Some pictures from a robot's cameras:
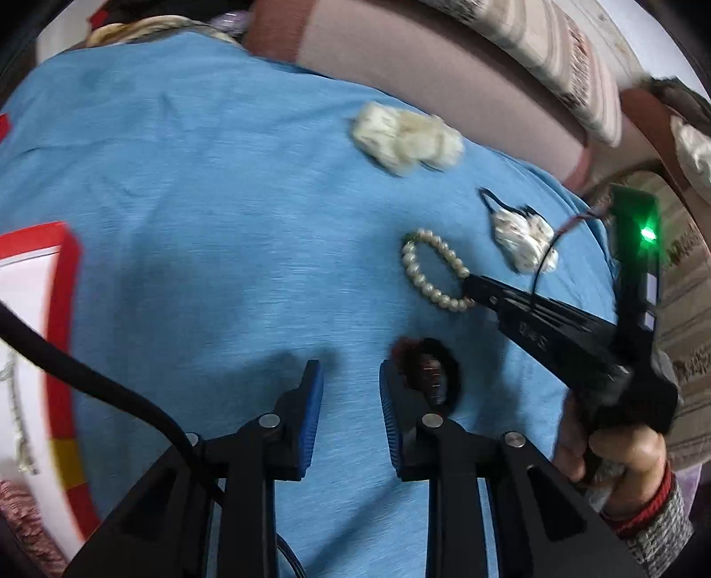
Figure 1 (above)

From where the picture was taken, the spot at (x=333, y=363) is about 5.9 inches away.
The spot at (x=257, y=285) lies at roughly 5.8 inches from the camera.
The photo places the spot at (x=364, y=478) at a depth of 5.1 inches.
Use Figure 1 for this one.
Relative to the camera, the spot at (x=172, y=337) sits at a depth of 4.7 inches.
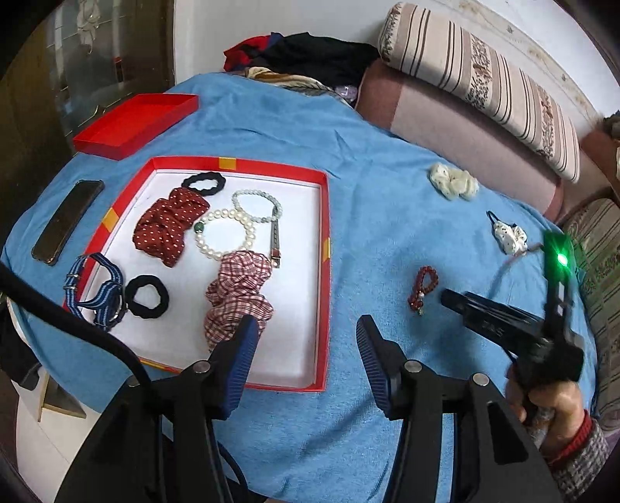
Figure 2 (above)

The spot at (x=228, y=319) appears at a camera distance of 6.1 inches.
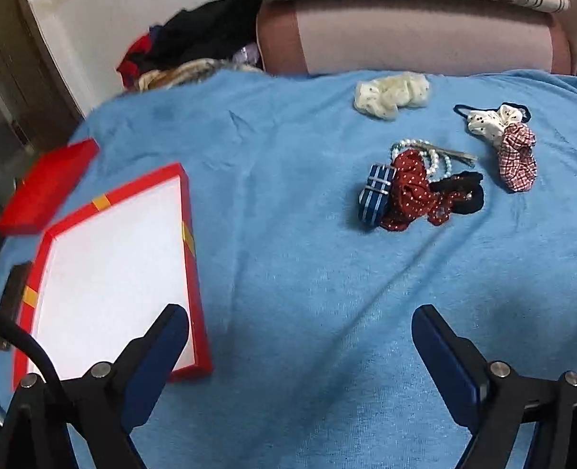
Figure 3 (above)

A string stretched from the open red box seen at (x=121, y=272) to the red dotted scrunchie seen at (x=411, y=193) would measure 12.2 inches.
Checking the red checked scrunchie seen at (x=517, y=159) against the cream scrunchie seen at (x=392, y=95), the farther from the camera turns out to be the cream scrunchie.
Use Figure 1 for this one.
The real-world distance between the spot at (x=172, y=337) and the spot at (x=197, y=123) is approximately 7.3 inches.
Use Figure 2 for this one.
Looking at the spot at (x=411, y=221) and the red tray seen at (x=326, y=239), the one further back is the spot at (x=411, y=221).
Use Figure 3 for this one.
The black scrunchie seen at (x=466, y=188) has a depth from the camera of 10.1 inches.
